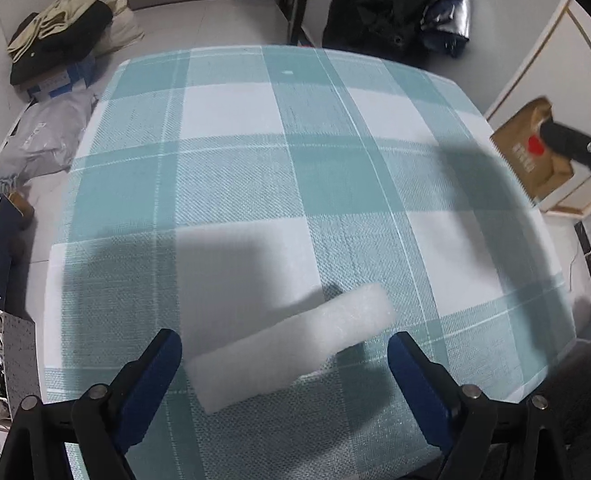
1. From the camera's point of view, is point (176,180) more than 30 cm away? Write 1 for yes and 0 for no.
0
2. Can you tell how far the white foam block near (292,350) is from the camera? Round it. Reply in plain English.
The white foam block near (292,350) lies at roughly 9 cm from the camera.
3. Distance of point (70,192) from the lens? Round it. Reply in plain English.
Point (70,192) sits 14 cm from the camera.
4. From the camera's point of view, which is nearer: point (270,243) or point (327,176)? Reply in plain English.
Weighing point (270,243) against point (327,176) for camera distance, the nearer is point (270,243).
